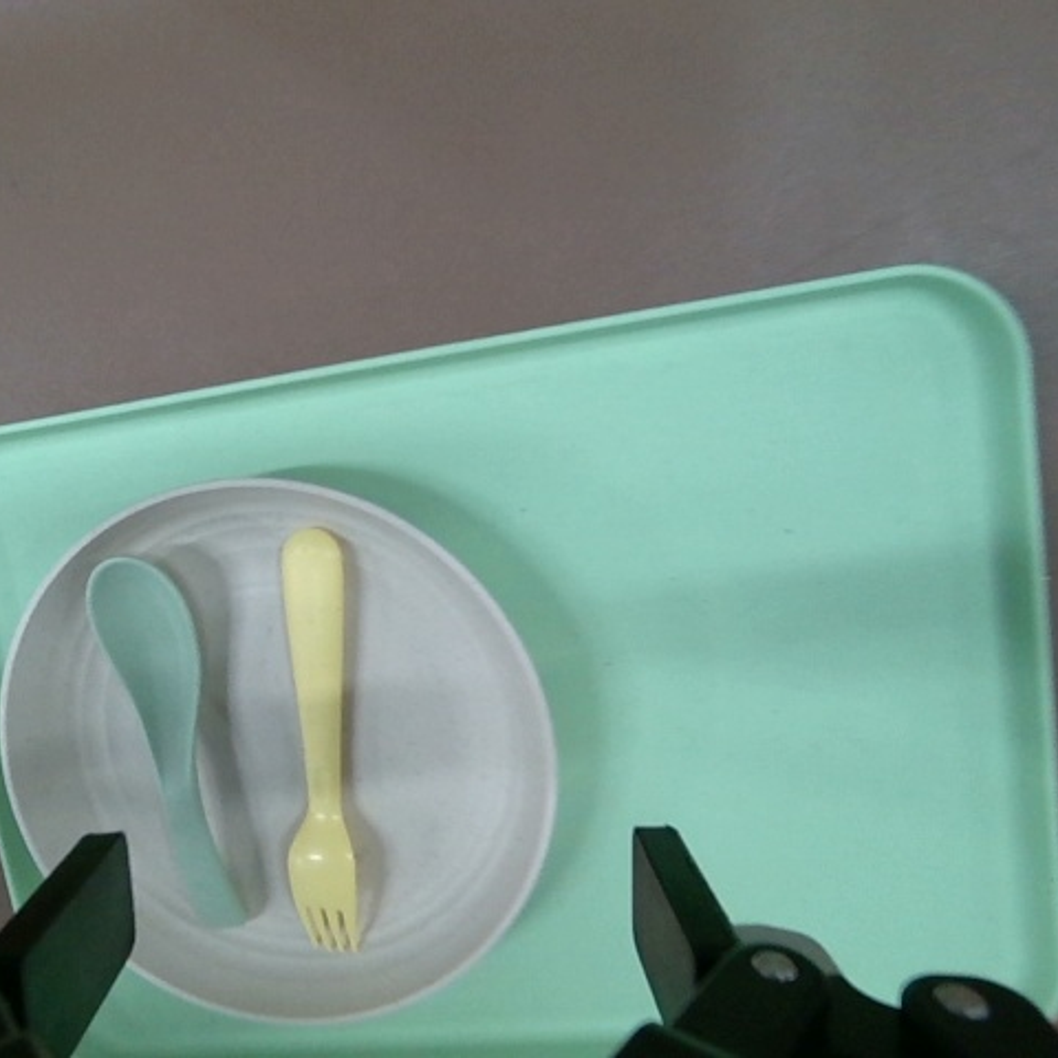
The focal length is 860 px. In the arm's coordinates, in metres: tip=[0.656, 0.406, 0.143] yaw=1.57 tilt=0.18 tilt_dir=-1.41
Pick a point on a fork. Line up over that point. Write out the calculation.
Fork: at (314, 578)
Where the gripper would land: (473, 648)
Gap right in the picture ≈ -0.053 m
Gap up in the picture ≈ 0.026 m
Picture right, in the arm's axes = (cos(yaw), sin(yaw)) = (cos(1.57), sin(1.57)) = (0.001, 1.000)
Picture up, in the arm's axes = (-sin(yaw), cos(yaw)) = (-1.000, 0.001)
Move = gap right × picture right + gap up × picture up = -0.053 × (0.001, 1.000) + 0.026 × (-1.000, 0.001) = (-0.026, -0.053) m
Goal = tip + move = (0.656, 0.406) + (-0.026, -0.053) = (0.630, 0.353) m
Length of the move = √((-0.026)² + (-0.053)²) = 0.059 m
Lined up before moving (within 0.02 m)? 0.059 ≥ 0.02, so no
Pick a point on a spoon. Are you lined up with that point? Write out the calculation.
Spoon: at (142, 618)
Where the gripper would land: (473, 648)
Gap right in the picture ≈ -0.112 m
Gap up in the picture ≈ 0.013 m
Picture right, in the arm's axes = (cos(yaw), sin(yaw)) = (cos(1.57), sin(1.57)) = (0.001, 1.000)
Picture up, in the arm's axes = (-sin(yaw), cos(yaw)) = (-1.000, 0.001)
Move = gap right × picture right + gap up × picture up = -0.112 × (0.001, 1.000) + 0.013 × (-1.000, 0.001) = (-0.013, -0.112) m
Goal = tip + move = (0.656, 0.406) + (-0.013, -0.112) = (0.643, 0.294) m
Length of the move = √((-0.013)² + (-0.112)²) = 0.113 m
Lined up (within 0.02 m)? 0.113 ≥ 0.02, so no
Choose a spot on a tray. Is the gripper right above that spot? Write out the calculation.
Tray: at (746, 516)
Where the gripper would land: (473, 648)
Gap right in the picture ≈ 0.090 m
Gap up in the picture ≈ 0.046 m
Picture right, in the arm's axes = (cos(yaw), sin(yaw)) = (cos(1.57), sin(1.57)) = (0.001, 1.000)
Picture up, in the arm's axes = (-sin(yaw), cos(yaw)) = (-1.000, 0.001)
Move = gap right × picture right + gap up × picture up = 0.090 × (0.001, 1.000) + 0.046 × (-1.000, 0.001) = (-0.046, 0.090) m
Goal = tip + move = (0.656, 0.406) + (-0.046, 0.090) = (0.610, 0.496) m
Length of the move = √((-0.046)² + 0.090²) = 0.101 m
Lined up (within 0.02 m)? 0.101 ≥ 0.02, so no
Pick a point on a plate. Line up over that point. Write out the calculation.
Plate: at (450, 783)
Where the gripper would land: (473, 648)
Gap right in the picture ≈ -0.009 m
Gap up in the picture ≈ -0.051 m
Picture right, in the arm's axes = (cos(yaw), sin(yaw)) = (cos(1.57), sin(1.57)) = (0.001, 1.000)
Picture up, in the arm's axes = (-sin(yaw), cos(yaw)) = (-1.000, 0.001)
Move = gap right × picture right + gap up × picture up = -0.009 × (0.001, 1.000) + (-0.051) × (-1.000, 0.001) = (0.051, -0.009) m
Goal = tip + move = (0.656, 0.406) + (0.051, -0.009) = (0.707, 0.397) m
Length of the move = √(0.051² + (-0.009)²) = 0.052 m
Lined up before moving (within 0.02 m)? 0.052 ≥ 0.02, so no
